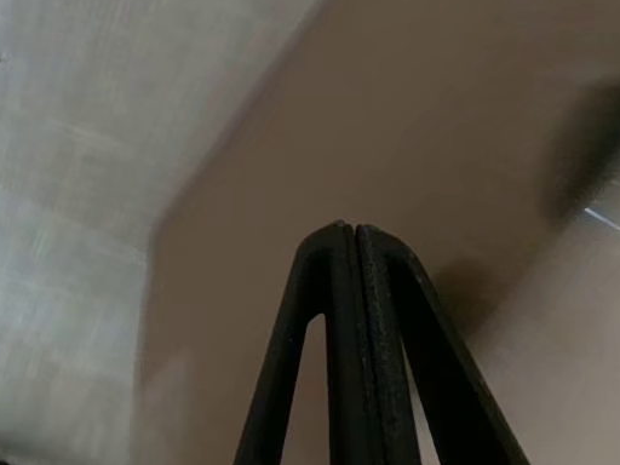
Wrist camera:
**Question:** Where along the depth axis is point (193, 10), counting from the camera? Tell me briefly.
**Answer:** Point (193, 10) sits about 24.3 centimetres away.

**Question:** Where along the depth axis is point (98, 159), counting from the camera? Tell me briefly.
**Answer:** Point (98, 159) sits about 27.2 centimetres away.

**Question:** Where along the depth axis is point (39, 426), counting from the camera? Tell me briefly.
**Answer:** Point (39, 426) sits about 35.7 centimetres away.

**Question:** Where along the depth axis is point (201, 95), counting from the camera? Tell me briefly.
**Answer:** Point (201, 95) sits about 26.0 centimetres away.

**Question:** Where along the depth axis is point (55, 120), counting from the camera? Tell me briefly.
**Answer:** Point (55, 120) sits about 26.1 centimetres away.

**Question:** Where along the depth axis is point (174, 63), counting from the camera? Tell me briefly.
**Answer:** Point (174, 63) sits about 25.3 centimetres away.

